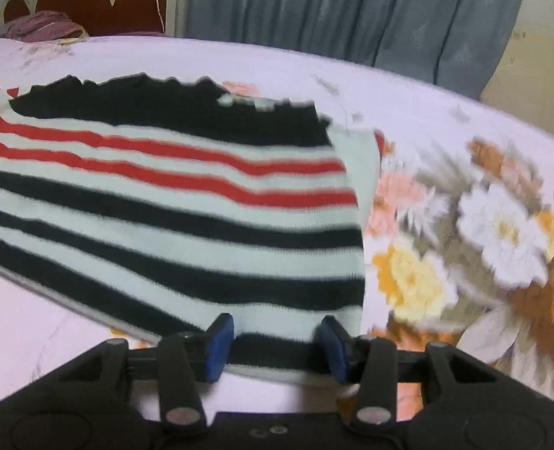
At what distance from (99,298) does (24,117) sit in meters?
0.270

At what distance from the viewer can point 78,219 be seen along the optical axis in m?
0.189

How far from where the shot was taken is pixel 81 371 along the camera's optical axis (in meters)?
0.067

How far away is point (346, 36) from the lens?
1331 millimetres

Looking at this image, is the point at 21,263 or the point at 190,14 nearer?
the point at 21,263

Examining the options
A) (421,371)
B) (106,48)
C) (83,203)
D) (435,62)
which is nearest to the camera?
(421,371)

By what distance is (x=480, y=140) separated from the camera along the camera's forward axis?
39.0 centimetres

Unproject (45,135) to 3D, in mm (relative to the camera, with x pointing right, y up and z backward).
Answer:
(-222, 91, -242)

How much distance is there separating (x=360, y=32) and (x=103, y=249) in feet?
5.009

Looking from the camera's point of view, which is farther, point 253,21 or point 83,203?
point 253,21

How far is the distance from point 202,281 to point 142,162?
11.7 cm

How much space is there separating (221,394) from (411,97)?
48.3 centimetres

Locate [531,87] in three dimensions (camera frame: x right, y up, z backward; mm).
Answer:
(1347, 769, -1195)

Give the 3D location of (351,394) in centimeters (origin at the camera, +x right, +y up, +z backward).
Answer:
(3.7, -8.3, -13.9)

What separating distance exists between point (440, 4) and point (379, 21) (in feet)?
1.038

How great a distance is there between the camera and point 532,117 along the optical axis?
1304 millimetres

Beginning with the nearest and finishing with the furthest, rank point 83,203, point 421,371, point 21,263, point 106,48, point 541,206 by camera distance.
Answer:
point 421,371 < point 21,263 < point 83,203 < point 541,206 < point 106,48

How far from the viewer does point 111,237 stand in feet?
0.602

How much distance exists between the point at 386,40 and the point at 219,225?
1494 millimetres

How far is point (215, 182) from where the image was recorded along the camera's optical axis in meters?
0.225

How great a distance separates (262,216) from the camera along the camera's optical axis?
0.683 ft

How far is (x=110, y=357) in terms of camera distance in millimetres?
75

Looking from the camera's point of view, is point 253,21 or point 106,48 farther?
point 253,21
